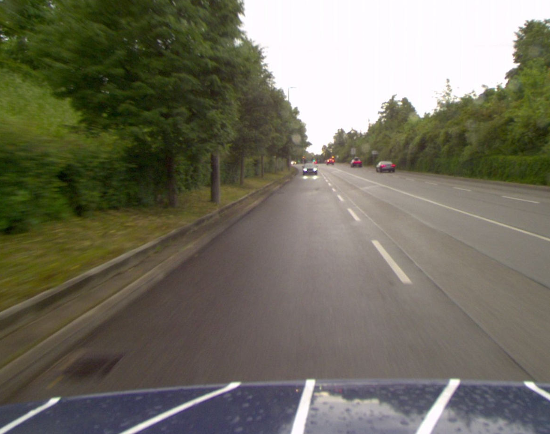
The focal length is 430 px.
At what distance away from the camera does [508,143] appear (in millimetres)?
24796

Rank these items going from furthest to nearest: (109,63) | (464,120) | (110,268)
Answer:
(464,120) → (109,63) → (110,268)

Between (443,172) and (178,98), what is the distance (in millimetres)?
31612

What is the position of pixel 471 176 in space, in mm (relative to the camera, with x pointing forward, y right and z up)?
(29333, 14205, 2913)

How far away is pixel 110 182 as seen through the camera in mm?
9259

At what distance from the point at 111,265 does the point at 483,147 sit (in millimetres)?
28448

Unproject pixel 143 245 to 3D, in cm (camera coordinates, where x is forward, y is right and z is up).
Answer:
(766, -221, -44)

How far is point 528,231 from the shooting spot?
885 centimetres

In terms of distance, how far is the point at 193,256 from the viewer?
25.4 ft

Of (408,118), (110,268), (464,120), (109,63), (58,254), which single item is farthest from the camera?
(408,118)

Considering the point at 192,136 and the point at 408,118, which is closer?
the point at 192,136

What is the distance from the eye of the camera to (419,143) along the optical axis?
4511 cm

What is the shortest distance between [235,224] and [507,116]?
22254 millimetres

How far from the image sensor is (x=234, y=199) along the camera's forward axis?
16467mm

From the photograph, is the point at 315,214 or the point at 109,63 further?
the point at 315,214

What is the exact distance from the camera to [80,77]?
11.2 metres

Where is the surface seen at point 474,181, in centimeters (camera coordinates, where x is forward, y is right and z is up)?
(2573, 1264, 223)

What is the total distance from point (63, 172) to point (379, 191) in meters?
16.2

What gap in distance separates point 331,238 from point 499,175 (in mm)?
20267

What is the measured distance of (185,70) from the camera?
362 inches

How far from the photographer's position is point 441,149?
39504mm

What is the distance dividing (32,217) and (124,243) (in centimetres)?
143
